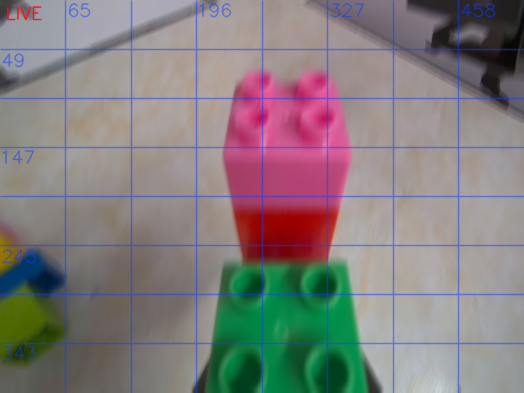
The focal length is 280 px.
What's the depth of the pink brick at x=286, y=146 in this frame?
approximately 6.9 centimeters
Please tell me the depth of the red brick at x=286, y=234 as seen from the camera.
approximately 8.8 centimeters
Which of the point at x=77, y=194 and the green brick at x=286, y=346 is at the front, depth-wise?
the green brick at x=286, y=346
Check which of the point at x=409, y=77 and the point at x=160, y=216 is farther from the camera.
the point at x=409, y=77
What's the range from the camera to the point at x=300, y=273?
approximately 6.8 centimeters
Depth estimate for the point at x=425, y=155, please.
approximately 37.1 centimeters
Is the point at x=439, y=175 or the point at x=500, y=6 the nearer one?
the point at x=500, y=6
